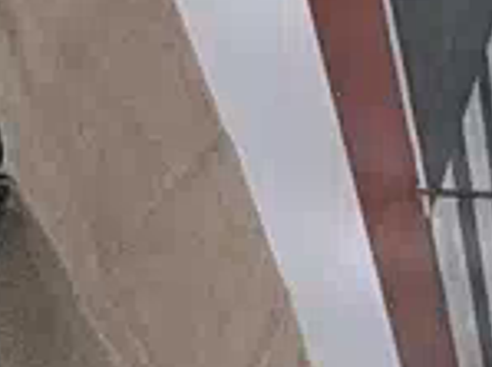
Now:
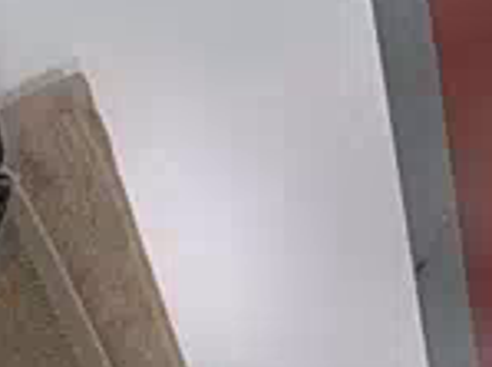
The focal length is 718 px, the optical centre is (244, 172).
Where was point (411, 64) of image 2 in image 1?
out of view
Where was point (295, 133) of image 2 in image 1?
out of view
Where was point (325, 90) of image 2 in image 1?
out of view
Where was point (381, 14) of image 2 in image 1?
out of view
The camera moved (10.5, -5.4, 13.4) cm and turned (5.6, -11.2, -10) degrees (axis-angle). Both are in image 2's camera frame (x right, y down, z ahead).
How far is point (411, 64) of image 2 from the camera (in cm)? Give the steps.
In image 1: out of view, so can't triangulate
Depth ≈ 214.3 cm
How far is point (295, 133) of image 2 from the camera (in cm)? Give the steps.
In image 1: out of view, so can't triangulate
Depth ≈ 44.5 cm
